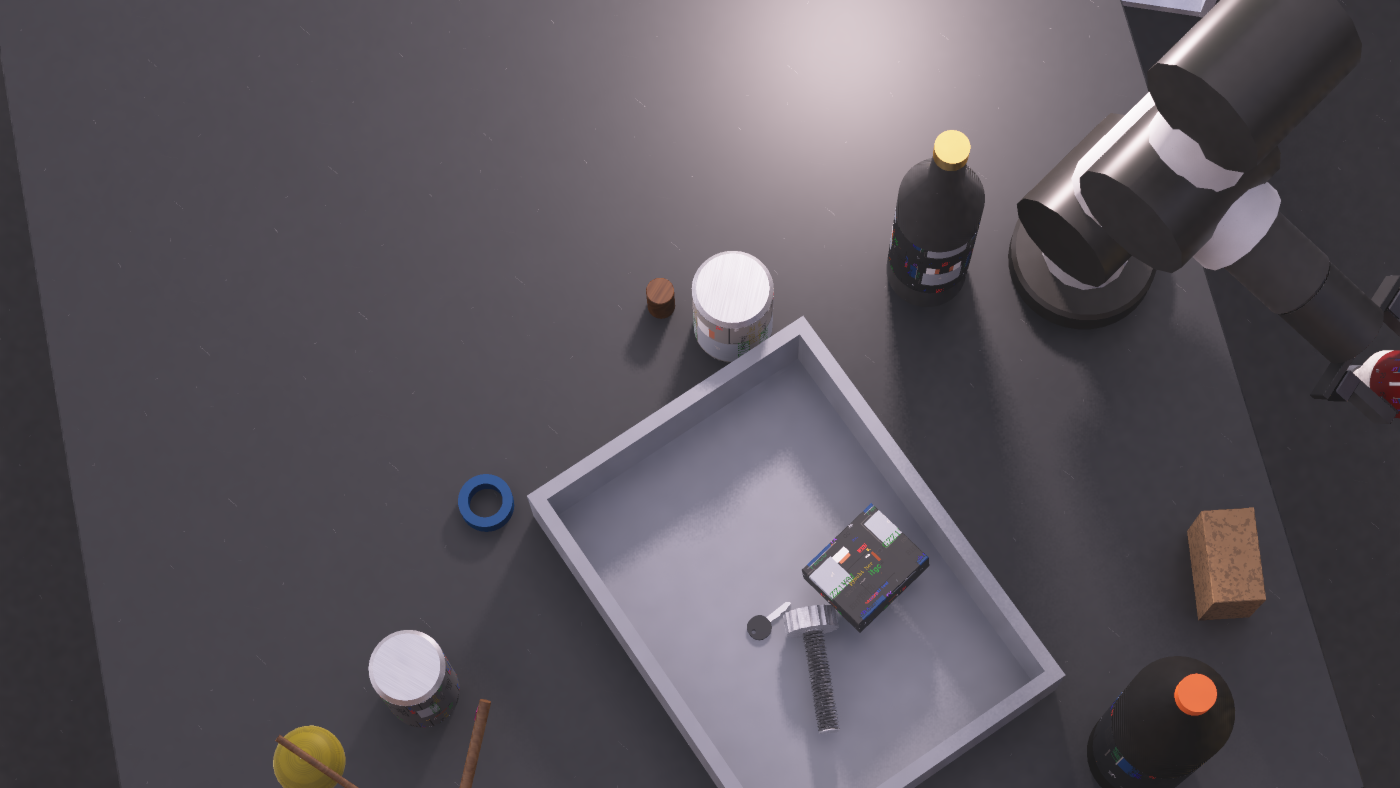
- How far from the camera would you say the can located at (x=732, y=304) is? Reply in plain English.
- 2.24 m, roughly.
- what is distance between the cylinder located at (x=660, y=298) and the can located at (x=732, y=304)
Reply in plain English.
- About 0.10 m apart.
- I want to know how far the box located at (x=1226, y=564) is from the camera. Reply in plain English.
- Looks like 2.19 m.
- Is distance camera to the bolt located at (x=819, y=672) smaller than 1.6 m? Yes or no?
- No.
